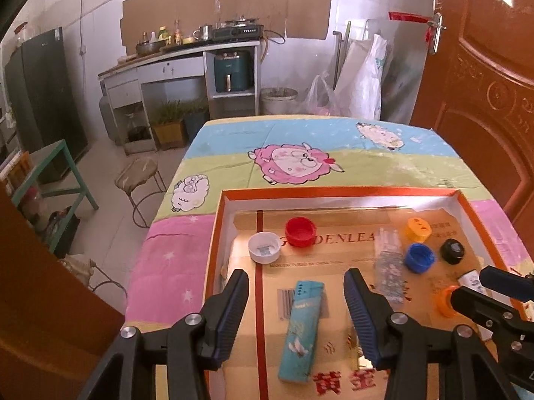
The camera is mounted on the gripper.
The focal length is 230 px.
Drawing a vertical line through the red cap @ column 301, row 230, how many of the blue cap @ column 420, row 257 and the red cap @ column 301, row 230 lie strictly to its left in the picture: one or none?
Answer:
none
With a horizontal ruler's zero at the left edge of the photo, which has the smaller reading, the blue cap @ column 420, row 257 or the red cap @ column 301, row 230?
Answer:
the red cap
